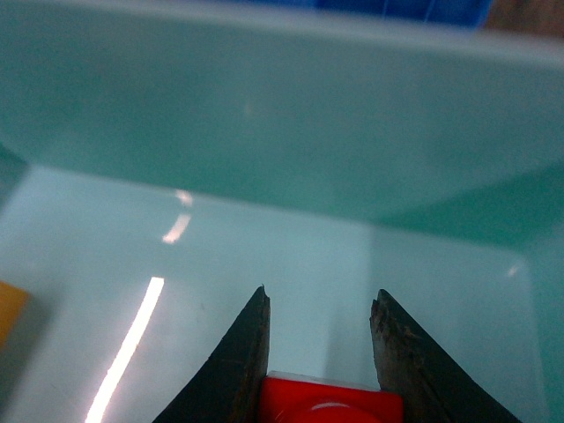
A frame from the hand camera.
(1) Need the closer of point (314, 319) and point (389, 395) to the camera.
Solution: point (389, 395)
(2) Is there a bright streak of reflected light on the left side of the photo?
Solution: Yes, a bright streak of reflected light is visible on the left.
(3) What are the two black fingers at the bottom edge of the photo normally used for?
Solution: Gripping objects
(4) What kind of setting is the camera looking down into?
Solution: A pale teal bin or tray
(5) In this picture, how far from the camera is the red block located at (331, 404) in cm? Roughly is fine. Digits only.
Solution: 7
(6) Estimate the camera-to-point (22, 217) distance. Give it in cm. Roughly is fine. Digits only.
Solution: 18
